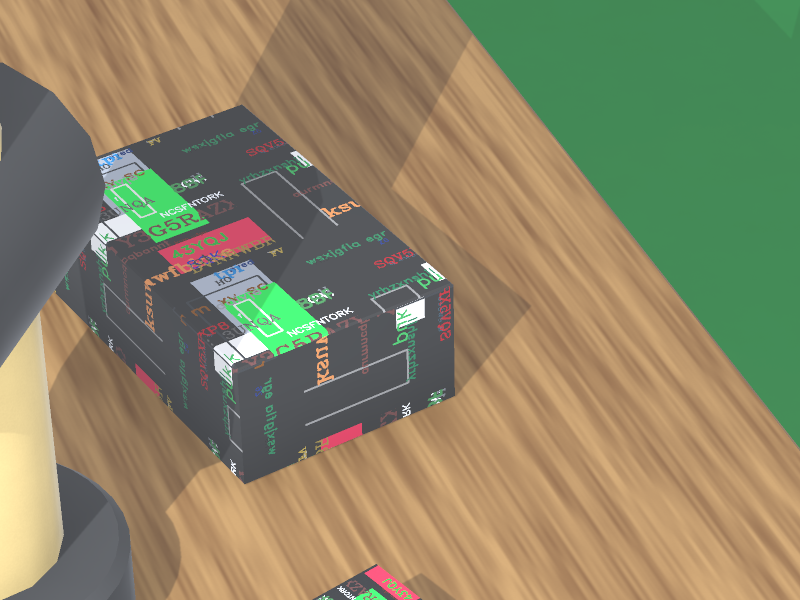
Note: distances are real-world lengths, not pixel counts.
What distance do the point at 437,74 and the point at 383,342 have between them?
0.27 m

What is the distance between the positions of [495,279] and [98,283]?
0.17m

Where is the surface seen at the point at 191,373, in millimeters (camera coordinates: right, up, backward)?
(-82, -29, -1236)

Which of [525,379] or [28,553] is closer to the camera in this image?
[28,553]

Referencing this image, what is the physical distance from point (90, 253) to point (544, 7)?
1602 mm

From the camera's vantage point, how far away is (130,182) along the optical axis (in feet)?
4.27

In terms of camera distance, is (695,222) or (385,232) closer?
(385,232)

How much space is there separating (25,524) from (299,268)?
18.8 cm

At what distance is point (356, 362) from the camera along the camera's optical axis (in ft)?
4.04

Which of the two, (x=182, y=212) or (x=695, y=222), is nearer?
(x=182, y=212)

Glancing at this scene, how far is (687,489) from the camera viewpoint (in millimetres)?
1222

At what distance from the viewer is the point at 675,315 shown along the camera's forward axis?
131.4cm

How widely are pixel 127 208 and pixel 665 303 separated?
22.8 cm

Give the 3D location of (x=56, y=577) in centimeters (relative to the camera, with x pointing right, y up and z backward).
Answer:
(-12.3, -10.0, -113.4)

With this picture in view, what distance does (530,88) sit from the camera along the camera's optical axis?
2736mm

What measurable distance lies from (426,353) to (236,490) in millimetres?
94

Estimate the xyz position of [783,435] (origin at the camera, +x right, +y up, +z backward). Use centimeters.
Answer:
(15.2, -5.4, -124.8)

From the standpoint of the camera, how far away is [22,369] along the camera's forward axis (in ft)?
3.55

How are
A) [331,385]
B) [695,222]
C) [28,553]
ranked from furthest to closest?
[695,222] → [331,385] → [28,553]

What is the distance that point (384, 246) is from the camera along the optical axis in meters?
1.26

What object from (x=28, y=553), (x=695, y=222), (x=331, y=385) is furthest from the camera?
(x=695, y=222)

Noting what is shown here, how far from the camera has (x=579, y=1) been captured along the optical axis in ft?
9.36

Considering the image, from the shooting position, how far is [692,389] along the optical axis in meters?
1.27
